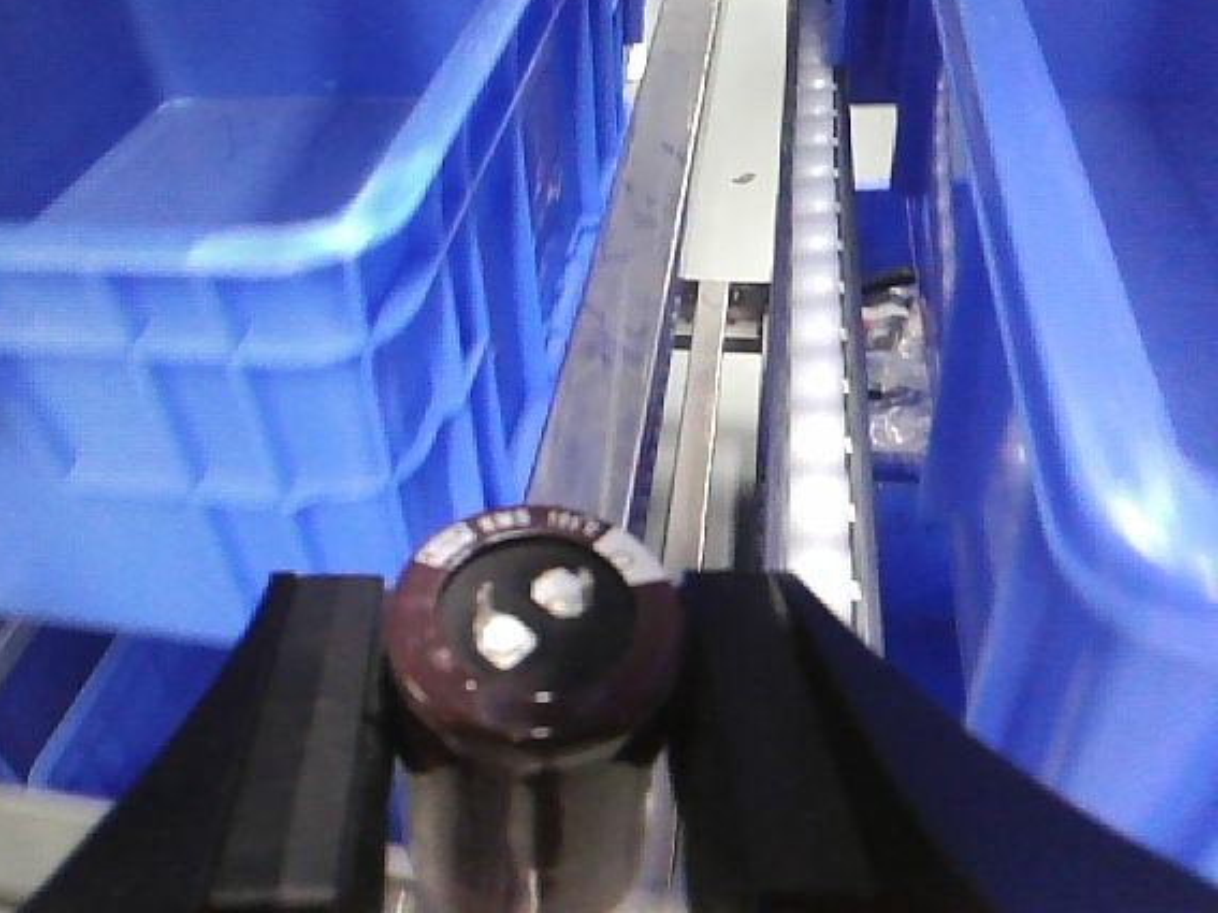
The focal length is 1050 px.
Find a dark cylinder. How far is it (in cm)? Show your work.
Pixel: (533, 617)
Endpoints: (407, 709), (658, 709)
Span in pixels = 658 - 407 = 251 px
True span ~ 2.1 cm
Distance = focal length * true span / span in pixels = 1050 * 2.1 / 251 = 8.8 cm
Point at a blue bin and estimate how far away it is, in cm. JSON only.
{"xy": [226, 172], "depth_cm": 61.4}
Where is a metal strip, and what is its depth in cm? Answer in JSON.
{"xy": [596, 462], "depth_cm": 39.9}
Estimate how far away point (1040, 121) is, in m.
0.24
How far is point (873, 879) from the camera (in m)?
0.07
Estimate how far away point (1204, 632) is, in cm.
15.3
